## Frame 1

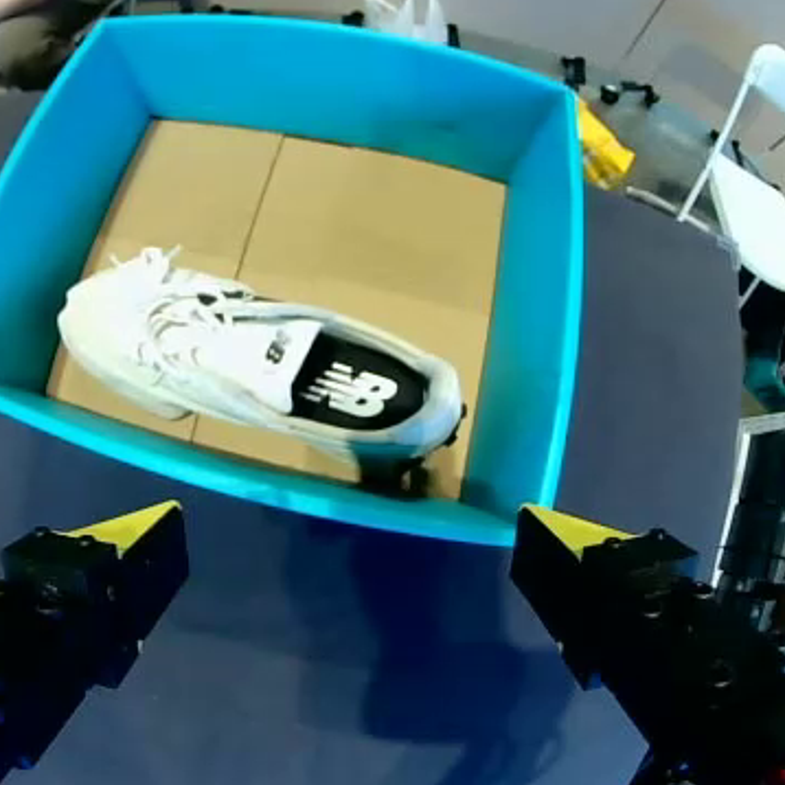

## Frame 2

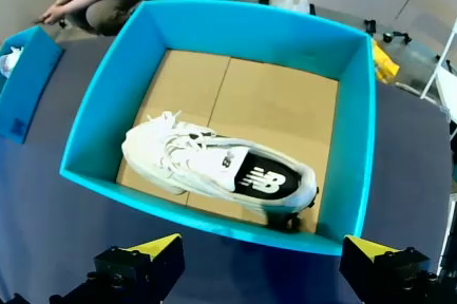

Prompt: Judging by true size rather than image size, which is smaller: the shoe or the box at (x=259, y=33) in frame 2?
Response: The shoe.

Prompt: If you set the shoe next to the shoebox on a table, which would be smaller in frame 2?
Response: The shoe.

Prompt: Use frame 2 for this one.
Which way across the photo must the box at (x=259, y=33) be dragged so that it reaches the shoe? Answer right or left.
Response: Left.

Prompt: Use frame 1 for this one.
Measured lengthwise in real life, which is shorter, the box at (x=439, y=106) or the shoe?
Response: The shoe.

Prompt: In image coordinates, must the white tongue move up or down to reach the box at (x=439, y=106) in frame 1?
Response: Up.

